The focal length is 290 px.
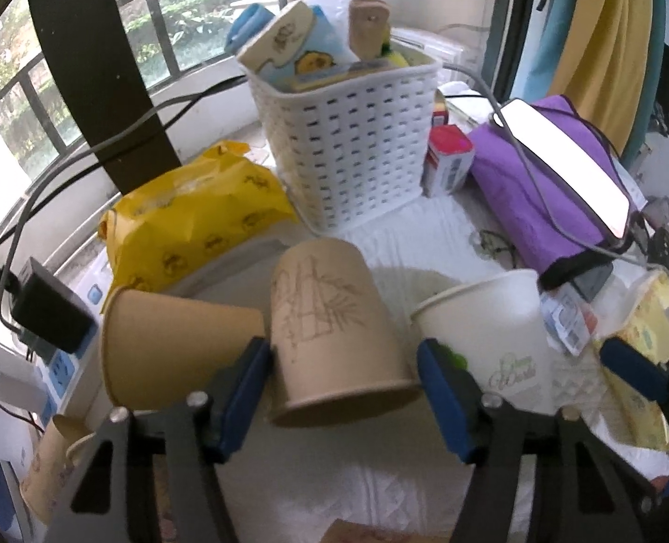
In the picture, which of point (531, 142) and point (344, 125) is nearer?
point (344, 125)

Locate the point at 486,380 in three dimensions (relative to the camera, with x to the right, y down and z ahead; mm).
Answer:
(60, 43, 96)

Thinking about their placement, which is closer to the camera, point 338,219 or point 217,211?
point 217,211

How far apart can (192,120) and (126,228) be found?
177 mm

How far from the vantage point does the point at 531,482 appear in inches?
4.31

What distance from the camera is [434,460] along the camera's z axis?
0.130 metres

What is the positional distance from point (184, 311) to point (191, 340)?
17 millimetres

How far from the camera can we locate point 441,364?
9.1 centimetres

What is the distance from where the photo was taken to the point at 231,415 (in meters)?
0.072

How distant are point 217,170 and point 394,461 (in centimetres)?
20.9

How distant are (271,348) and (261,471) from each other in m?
0.086

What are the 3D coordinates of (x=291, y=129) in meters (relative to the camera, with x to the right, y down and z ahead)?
(-0.021, -0.070, 0.129)

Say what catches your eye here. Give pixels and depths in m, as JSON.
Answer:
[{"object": "white basket", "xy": [358, 153], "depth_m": 0.153}, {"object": "yellow bag", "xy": [190, 217], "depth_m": 0.149}, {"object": "phone", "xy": [567, 157], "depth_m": 0.179}, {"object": "bamboo drawing", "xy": [330, 330], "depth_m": 0.108}, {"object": "plain brown cup", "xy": [172, 339], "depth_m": 0.114}, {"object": "white paper cup", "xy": [489, 335], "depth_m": 0.098}]

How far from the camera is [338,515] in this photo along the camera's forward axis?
0.118 m

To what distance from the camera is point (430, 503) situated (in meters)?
0.116

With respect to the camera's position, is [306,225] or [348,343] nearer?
[348,343]

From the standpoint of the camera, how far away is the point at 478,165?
0.626ft

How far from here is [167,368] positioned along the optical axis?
0.109m
